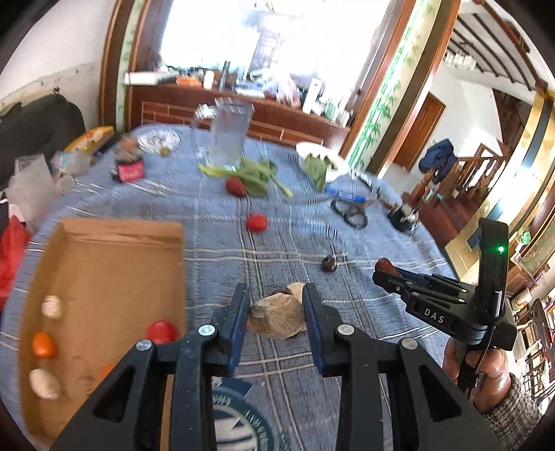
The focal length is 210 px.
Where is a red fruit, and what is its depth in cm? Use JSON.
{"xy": [257, 223], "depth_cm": 32.2}
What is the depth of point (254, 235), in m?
0.33
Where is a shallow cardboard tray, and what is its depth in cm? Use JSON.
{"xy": [116, 274], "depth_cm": 20.3}
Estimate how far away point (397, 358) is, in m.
0.06
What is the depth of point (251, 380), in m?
0.18
